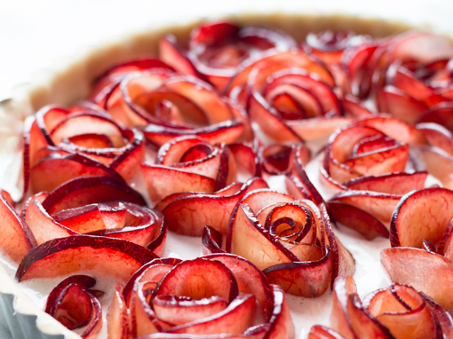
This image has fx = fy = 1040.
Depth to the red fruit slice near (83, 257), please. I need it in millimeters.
385
